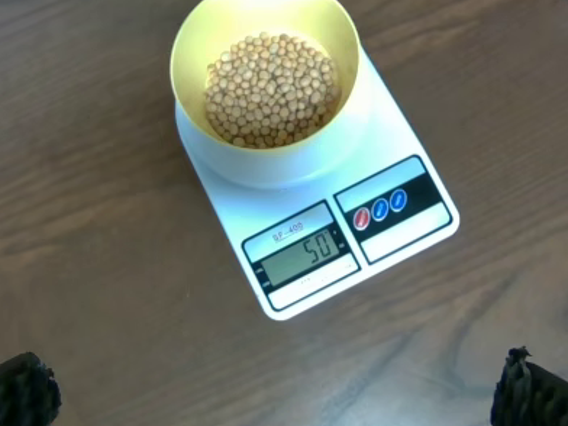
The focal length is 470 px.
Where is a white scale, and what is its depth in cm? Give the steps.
Pixel: (319, 234)
Edge pixels: (226, 233), (416, 139)
Span in pixels = √((416 - 226)² + (233 - 139)²) = 212 px
Real span ≈ 14.9 cm
Distance from the camera = focal length · real span / span in pixels = 470 · 14.9 / 212 = 33.0 cm
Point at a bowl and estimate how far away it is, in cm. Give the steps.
Pixel: (280, 5)
Edge pixels: (175, 97), (361, 67)
Span in pixels = √((361 - 175)² + (97 - 67)²) = 188 px
Real span ≈ 11.6 cm
Distance from the camera = focal length · real span / span in pixels = 470 · 11.6 / 188 = 29.0 cm
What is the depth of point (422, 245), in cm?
32.6
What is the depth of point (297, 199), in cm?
33.0
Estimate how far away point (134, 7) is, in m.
0.402
